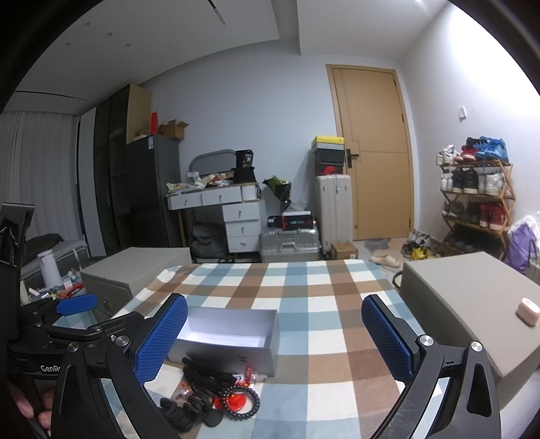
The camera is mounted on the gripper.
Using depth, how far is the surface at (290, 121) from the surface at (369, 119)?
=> 0.90 meters
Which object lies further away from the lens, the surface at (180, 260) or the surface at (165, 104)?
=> the surface at (165, 104)
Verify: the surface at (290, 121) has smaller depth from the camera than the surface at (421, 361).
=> no
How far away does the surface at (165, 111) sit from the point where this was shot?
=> 2.10 meters
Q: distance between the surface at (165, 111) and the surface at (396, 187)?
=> 3.03 meters
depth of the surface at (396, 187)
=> 2.06 meters
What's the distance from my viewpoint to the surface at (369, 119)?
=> 1.90 meters
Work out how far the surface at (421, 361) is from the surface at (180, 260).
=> 0.81 meters
